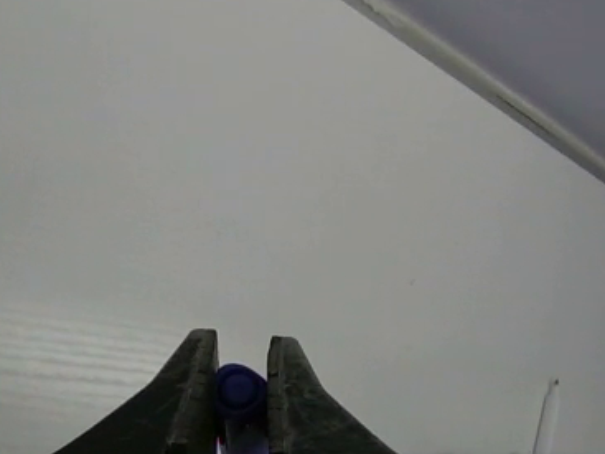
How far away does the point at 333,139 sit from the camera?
18.28 inches

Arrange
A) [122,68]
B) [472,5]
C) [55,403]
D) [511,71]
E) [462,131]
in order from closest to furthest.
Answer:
[55,403]
[122,68]
[472,5]
[462,131]
[511,71]

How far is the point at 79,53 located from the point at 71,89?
0.021 meters

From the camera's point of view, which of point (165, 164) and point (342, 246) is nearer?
point (165, 164)

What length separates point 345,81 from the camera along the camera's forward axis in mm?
482

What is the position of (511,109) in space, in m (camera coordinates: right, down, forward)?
(0.207, -0.115, 0.659)

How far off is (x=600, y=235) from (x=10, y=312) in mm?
651

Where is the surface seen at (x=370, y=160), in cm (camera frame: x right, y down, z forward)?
(5.0, -4.8, 48.7)

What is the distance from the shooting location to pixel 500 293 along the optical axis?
1.909 ft

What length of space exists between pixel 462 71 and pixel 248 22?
10.01 inches

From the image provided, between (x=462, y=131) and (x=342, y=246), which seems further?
(x=462, y=131)

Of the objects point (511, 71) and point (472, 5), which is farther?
point (511, 71)

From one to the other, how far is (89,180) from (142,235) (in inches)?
1.58

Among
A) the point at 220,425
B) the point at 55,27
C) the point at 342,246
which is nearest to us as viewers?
the point at 220,425

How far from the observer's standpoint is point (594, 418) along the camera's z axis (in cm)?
66.9

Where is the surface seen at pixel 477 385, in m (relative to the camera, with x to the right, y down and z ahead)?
(0.146, 0.132, 0.537)

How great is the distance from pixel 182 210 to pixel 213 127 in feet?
0.190

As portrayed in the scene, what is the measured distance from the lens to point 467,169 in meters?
0.574

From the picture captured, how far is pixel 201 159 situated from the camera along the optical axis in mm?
383

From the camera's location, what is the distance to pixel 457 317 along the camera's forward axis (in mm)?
531

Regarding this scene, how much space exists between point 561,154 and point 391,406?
0.391 m

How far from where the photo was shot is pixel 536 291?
24.62 inches

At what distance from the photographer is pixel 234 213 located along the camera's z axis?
15.47 inches
